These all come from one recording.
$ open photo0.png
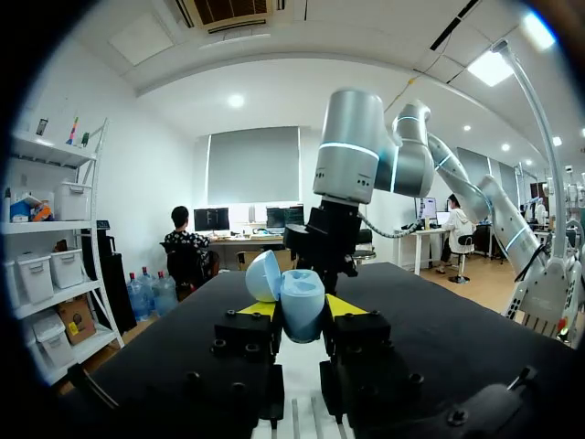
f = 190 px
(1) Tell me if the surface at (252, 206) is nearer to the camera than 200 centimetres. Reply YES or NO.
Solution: NO
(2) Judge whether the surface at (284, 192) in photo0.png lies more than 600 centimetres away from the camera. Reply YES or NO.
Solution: NO
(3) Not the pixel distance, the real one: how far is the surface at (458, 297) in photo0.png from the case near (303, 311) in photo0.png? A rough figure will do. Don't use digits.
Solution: forty-four centimetres
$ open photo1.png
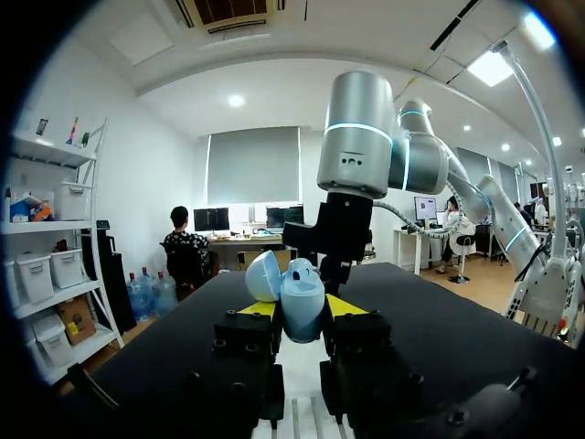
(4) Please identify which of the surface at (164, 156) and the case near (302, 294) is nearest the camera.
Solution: the case near (302, 294)
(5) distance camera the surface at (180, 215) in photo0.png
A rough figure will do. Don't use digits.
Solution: one hundred sixty-nine centimetres
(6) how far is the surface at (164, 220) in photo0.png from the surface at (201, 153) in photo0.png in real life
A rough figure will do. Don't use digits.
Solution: one hundred thirty-seven centimetres
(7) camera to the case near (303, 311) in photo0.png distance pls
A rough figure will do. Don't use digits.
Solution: ten centimetres
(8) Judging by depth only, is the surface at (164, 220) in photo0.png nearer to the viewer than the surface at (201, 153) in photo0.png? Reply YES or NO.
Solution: YES
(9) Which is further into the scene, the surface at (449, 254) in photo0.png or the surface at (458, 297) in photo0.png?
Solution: the surface at (449, 254) in photo0.png
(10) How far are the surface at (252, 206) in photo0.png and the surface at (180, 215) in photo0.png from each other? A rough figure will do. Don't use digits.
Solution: one hundred twenty-eight centimetres
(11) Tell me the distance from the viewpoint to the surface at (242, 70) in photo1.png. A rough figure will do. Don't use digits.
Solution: one hundred forty-one centimetres
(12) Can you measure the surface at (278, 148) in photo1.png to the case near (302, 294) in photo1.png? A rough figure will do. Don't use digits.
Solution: three hundred seven centimetres
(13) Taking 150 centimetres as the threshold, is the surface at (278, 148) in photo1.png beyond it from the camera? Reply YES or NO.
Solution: YES
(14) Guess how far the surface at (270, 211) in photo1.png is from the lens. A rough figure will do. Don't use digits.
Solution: two hundred seventy-three centimetres
